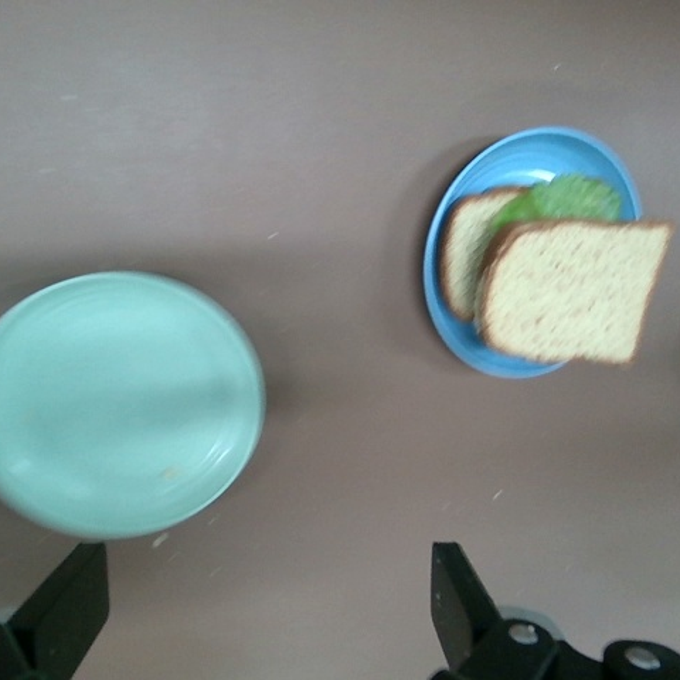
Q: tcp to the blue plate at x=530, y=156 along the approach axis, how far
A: about 293mm
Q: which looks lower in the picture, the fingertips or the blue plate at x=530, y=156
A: the fingertips
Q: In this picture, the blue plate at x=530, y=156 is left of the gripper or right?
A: right
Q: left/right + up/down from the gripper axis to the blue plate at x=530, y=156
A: right 190mm, up 190mm
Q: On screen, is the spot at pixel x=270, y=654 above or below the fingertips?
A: below
